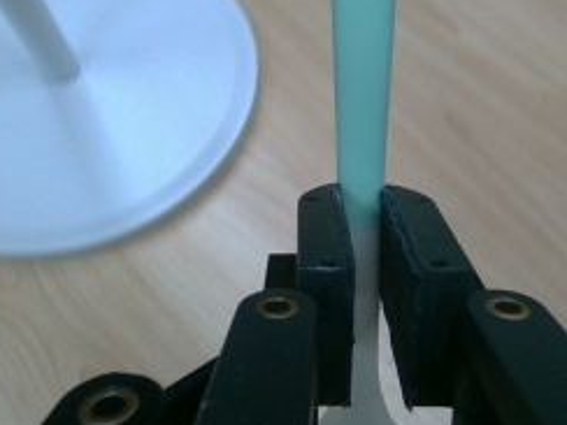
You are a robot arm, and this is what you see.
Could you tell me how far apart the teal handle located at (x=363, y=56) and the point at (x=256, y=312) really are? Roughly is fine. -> 4 cm.
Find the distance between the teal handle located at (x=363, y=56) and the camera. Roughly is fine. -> 8 cm.
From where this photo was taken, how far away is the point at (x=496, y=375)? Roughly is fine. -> 6 cm.
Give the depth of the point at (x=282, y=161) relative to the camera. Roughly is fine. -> 27 cm.
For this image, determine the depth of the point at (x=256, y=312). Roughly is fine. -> 7 cm.
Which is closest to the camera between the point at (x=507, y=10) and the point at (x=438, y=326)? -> The point at (x=438, y=326).
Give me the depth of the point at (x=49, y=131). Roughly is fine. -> 26 cm.
